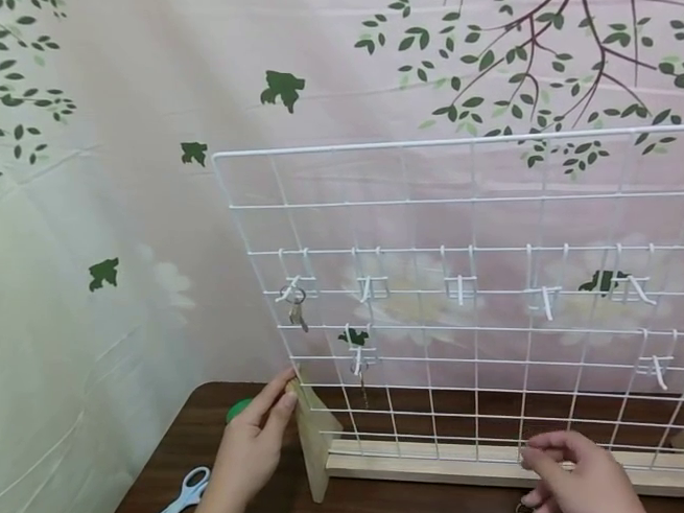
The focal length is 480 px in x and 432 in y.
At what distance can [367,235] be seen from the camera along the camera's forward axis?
0.545 m

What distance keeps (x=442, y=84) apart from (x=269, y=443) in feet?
1.354

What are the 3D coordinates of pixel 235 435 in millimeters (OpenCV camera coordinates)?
(-108, 203, 489)

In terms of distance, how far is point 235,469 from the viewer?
454mm

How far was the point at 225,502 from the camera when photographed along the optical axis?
1.449 feet

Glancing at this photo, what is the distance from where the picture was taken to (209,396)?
0.814m

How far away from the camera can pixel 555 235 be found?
48.2cm

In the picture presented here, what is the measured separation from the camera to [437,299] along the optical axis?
1.890 ft

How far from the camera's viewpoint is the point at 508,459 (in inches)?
21.80

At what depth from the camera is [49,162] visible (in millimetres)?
557

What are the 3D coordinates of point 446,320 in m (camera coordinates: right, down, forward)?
(0.134, 0.090, 0.603)

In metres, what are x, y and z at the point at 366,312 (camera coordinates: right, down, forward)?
(0.035, 0.086, 0.659)

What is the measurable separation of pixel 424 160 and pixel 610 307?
29.6cm

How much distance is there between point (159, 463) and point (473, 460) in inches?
17.47

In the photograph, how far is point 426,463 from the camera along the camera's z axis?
0.581 meters

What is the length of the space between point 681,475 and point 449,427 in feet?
0.913

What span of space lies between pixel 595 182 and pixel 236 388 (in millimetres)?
691
